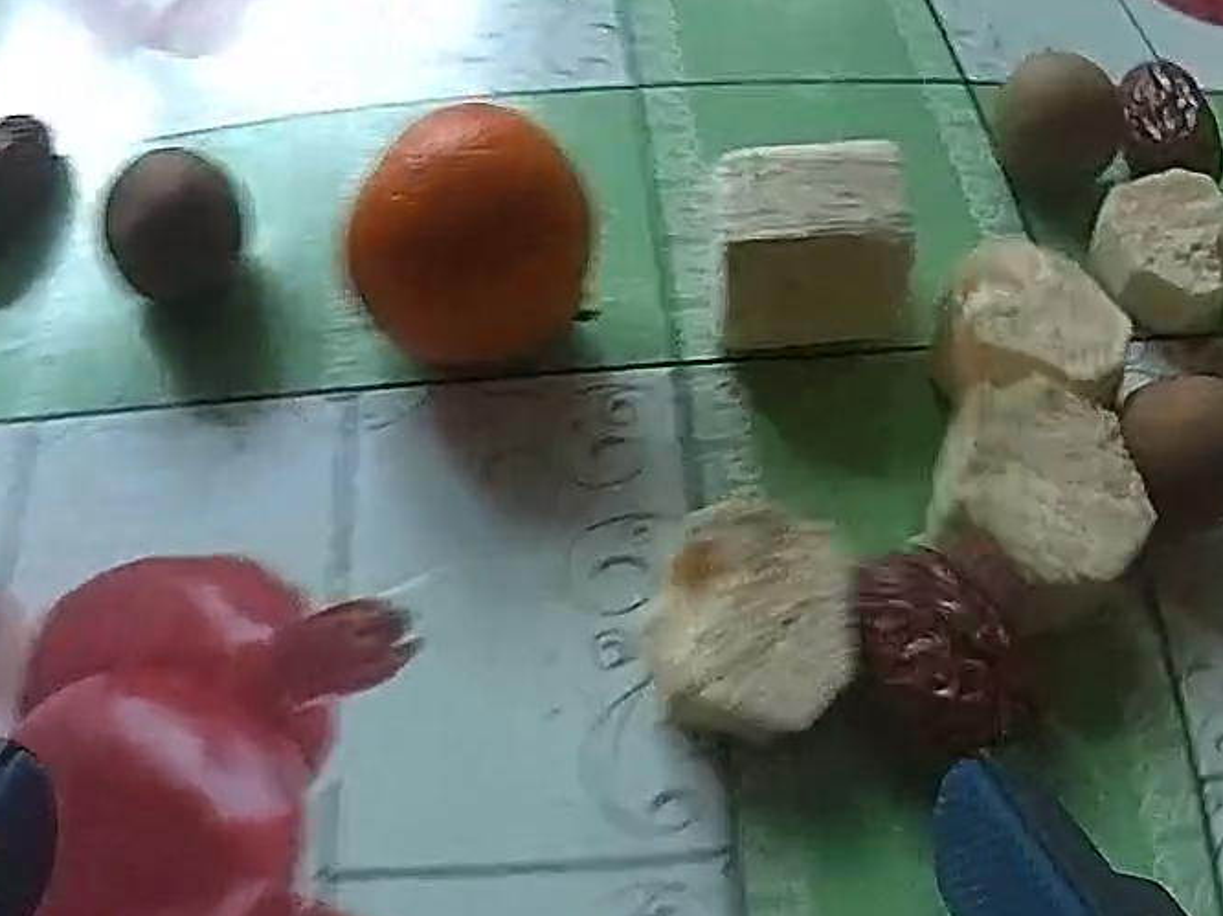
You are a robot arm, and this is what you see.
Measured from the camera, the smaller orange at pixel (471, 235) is 14.1 centimetres away.
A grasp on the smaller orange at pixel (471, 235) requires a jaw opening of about 3.3 centimetres.
